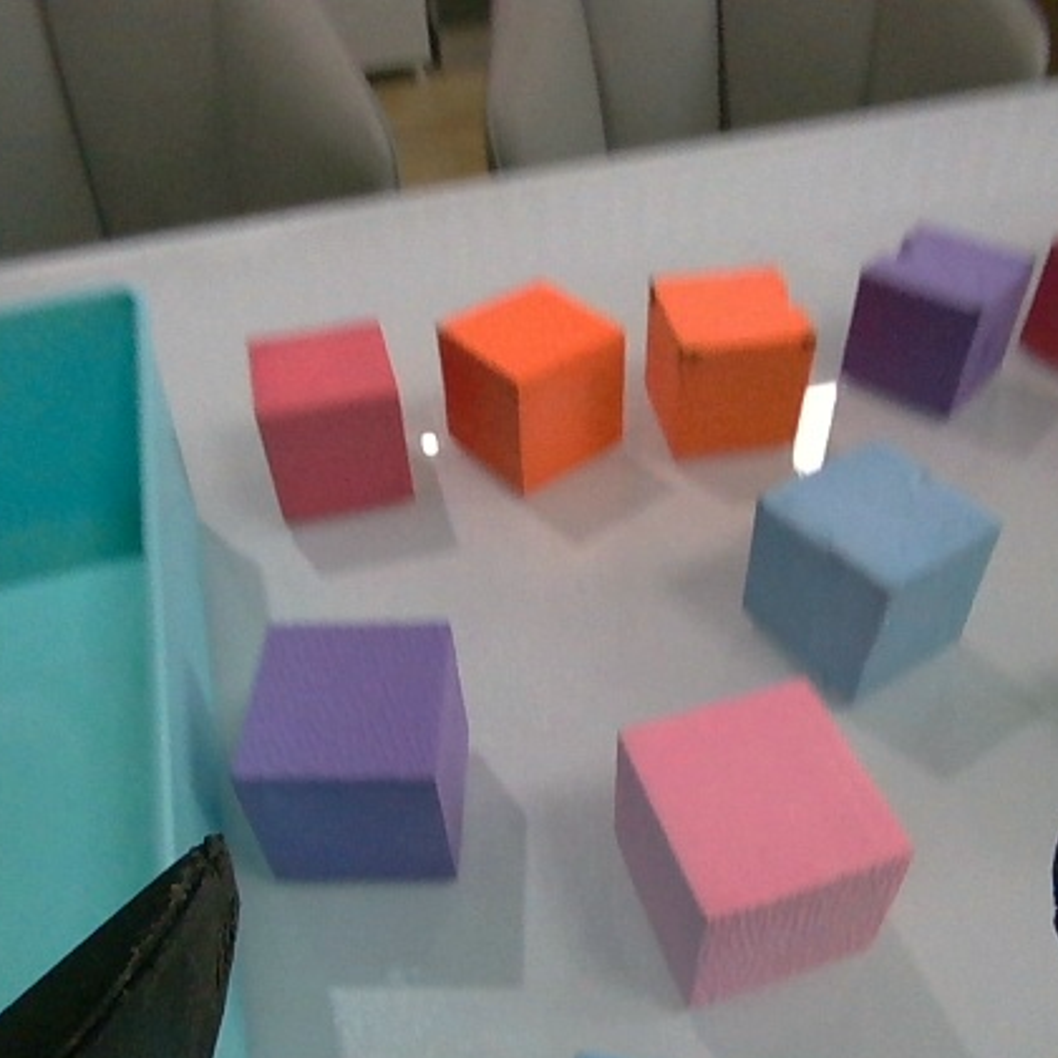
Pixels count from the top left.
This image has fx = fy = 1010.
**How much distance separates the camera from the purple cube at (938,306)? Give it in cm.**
45.0 centimetres

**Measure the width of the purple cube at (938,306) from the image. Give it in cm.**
7.8 centimetres

